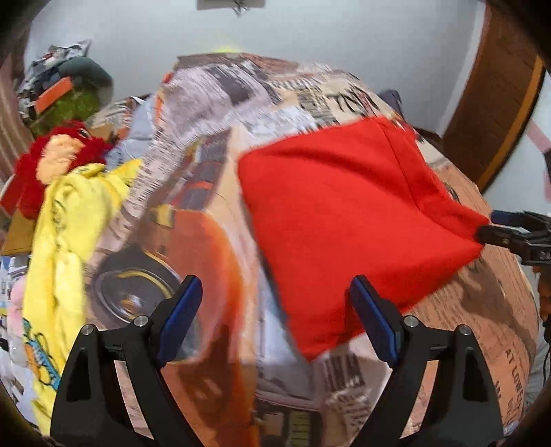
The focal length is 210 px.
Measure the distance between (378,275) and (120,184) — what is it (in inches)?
15.91

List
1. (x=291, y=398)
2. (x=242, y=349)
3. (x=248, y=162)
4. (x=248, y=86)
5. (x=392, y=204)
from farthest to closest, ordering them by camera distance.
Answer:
(x=248, y=86) > (x=248, y=162) > (x=392, y=204) > (x=242, y=349) > (x=291, y=398)

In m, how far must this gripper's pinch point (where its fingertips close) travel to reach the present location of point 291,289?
0.03

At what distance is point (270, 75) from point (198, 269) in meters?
0.60

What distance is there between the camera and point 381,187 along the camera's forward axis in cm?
20.3

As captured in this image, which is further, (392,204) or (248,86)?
(248,86)

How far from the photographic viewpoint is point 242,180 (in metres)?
0.23

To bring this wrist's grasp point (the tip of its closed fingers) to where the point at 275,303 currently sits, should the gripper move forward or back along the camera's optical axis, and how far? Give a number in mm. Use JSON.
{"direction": "forward", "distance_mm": 67}

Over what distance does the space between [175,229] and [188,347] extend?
148mm

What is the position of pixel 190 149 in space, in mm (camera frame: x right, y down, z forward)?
(-170, -144, 380)

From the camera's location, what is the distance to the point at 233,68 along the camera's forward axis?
0.47m

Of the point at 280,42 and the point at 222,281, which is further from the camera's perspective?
the point at 280,42

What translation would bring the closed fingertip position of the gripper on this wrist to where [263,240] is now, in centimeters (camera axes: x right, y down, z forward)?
(-1.1, -1.9, 5.6)

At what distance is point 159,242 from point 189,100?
0.35 metres

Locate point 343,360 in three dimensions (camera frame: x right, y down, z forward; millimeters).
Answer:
(52, 107, 131)

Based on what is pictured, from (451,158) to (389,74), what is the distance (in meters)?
1.02

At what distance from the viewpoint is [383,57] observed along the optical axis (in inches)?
40.47

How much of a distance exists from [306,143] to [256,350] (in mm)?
219

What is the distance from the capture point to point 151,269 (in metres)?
0.20

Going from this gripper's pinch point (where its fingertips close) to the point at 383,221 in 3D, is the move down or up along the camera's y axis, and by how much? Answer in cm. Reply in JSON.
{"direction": "up", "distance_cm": 3.5}

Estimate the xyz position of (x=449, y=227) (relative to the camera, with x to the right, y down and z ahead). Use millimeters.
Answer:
(193, 6, 177)

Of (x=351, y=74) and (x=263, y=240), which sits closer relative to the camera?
(x=263, y=240)

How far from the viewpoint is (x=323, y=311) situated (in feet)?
0.43

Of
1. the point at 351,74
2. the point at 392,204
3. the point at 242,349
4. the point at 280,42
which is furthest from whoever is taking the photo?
the point at 280,42

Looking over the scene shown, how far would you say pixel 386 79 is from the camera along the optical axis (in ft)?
3.86

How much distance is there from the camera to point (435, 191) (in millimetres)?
194

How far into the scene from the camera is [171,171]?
350 mm
